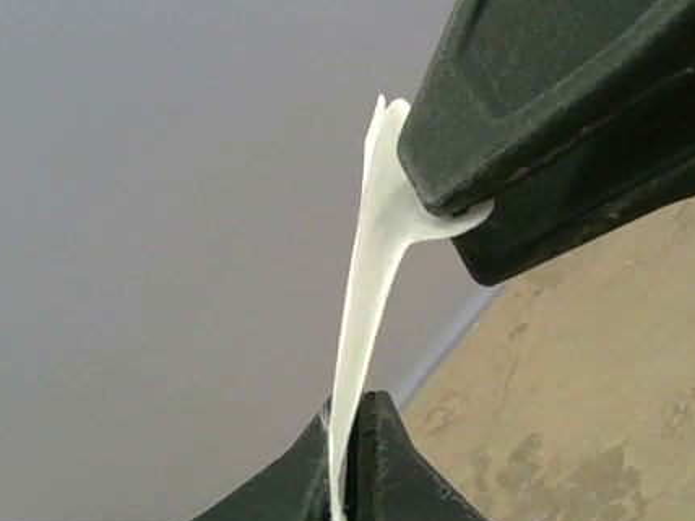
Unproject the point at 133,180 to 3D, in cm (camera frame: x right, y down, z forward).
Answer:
(-18.9, -7.0, 64.2)

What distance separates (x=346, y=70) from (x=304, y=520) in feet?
2.26

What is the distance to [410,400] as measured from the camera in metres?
0.78

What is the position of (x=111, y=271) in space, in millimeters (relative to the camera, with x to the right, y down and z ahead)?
(-210, 11, 642)

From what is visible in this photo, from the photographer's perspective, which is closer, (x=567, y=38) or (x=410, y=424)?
(x=567, y=38)

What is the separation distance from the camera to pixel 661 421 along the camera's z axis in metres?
0.54

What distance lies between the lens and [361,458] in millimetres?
106

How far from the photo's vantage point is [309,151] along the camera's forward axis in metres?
0.72

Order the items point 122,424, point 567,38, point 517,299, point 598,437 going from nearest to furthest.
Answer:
point 567,38
point 598,437
point 122,424
point 517,299

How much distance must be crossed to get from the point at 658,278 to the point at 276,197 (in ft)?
1.26

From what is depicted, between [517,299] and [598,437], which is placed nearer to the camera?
[598,437]

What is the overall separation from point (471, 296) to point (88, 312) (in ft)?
1.42

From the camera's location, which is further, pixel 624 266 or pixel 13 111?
pixel 624 266

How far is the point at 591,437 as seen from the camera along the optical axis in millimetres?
573

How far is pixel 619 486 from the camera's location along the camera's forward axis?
522mm

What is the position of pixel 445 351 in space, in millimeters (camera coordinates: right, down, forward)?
(118, 108, 820)

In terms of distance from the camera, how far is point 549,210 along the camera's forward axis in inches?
3.48

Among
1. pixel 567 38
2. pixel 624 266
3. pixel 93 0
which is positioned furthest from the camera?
pixel 624 266

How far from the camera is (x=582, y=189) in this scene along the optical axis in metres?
0.09

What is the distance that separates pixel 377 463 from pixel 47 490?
2.043 feet

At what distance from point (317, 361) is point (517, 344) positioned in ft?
0.70

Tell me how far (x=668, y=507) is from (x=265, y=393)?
40.1 cm

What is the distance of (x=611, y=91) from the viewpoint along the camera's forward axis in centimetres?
7.2
